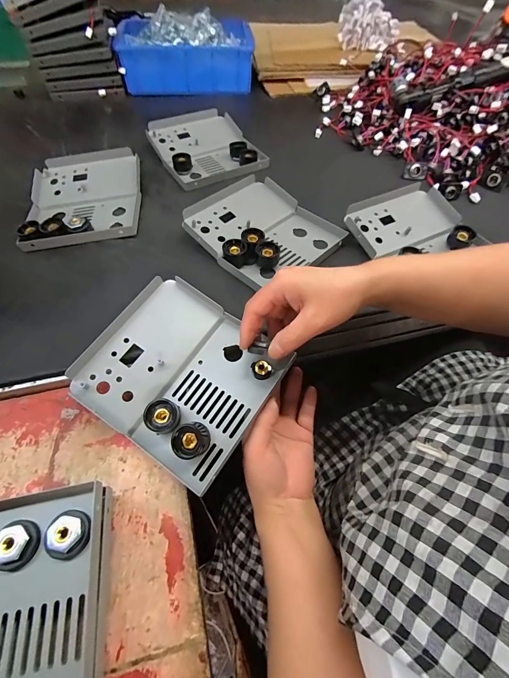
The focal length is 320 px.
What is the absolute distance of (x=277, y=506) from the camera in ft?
0.937

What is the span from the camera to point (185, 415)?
31.3 centimetres

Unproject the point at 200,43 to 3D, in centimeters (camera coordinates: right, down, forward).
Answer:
(-11.7, -64.5, 70.6)

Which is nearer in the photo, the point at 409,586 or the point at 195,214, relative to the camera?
the point at 409,586

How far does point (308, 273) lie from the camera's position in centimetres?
27.0

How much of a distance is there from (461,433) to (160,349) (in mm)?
271

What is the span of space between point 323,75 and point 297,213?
0.519 metres

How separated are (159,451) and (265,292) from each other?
0.573 feet

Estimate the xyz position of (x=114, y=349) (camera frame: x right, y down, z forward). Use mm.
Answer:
(-142, 11, 328)

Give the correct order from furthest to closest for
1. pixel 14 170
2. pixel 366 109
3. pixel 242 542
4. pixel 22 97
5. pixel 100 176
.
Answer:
pixel 22 97 → pixel 366 109 → pixel 14 170 → pixel 100 176 → pixel 242 542

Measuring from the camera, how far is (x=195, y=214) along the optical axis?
1.415 feet

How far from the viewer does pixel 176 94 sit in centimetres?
74.9

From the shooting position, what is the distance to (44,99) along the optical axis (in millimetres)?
734

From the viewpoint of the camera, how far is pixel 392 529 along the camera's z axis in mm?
198

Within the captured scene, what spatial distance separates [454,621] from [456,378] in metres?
0.349

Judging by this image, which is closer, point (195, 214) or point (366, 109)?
point (195, 214)

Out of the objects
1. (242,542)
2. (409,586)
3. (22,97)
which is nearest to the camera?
(409,586)

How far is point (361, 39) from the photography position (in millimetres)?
796

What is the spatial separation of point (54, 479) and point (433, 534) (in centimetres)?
29.7

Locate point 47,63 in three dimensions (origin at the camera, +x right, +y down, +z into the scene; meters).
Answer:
(-0.436, -0.579, 0.680)

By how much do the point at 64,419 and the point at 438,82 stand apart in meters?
0.822

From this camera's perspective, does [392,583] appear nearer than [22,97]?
Yes

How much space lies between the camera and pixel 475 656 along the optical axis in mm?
133
